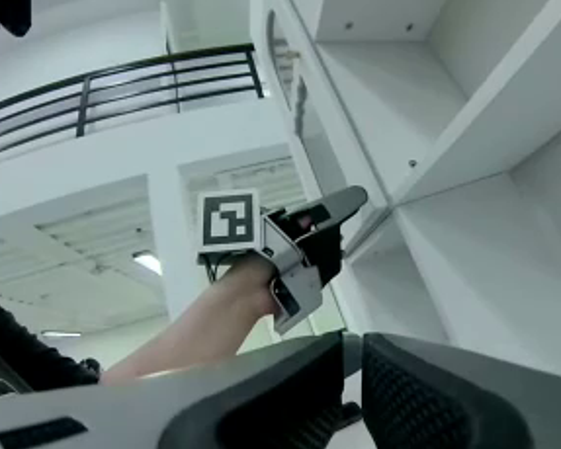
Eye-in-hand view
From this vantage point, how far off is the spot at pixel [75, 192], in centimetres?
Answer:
197.2 cm
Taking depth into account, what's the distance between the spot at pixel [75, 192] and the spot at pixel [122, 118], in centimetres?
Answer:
80.1 cm
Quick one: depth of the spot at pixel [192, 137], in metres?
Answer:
2.066 m
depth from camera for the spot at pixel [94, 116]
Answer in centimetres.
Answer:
236.6 cm
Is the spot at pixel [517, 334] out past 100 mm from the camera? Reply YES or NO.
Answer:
YES
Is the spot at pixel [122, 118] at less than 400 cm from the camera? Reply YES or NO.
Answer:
YES
